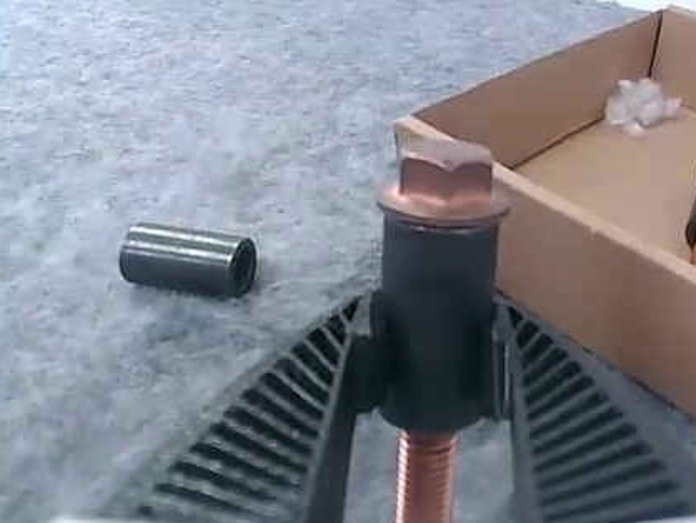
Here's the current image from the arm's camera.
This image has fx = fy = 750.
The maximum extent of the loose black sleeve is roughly 3.5 centimetres.
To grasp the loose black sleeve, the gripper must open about 1.8 centimetres.
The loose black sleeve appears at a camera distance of 20.3 centimetres.
